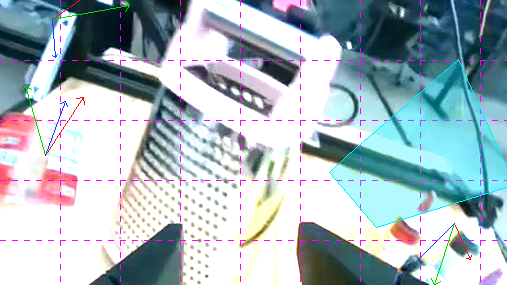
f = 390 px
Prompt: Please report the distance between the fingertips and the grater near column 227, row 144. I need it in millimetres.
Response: 168 mm

